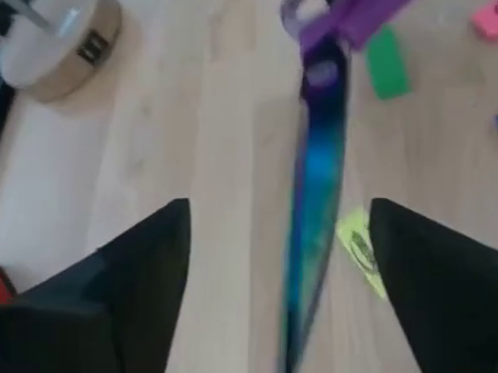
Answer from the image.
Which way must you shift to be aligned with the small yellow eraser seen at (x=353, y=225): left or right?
right
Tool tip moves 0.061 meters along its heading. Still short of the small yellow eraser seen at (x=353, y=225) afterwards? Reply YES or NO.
YES
